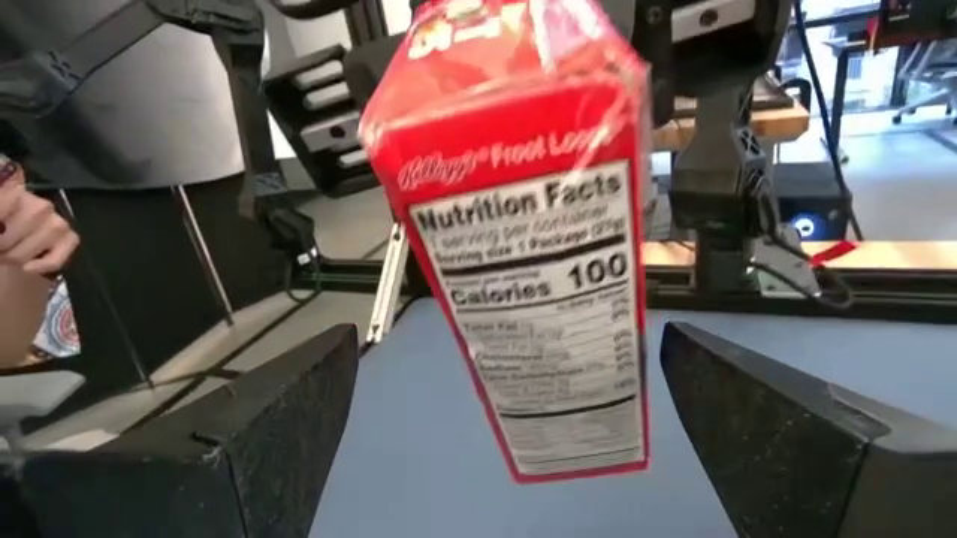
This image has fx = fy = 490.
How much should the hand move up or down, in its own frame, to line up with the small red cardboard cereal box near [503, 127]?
Up 4.9 cm
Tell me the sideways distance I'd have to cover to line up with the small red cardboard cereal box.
Left 0.6 cm
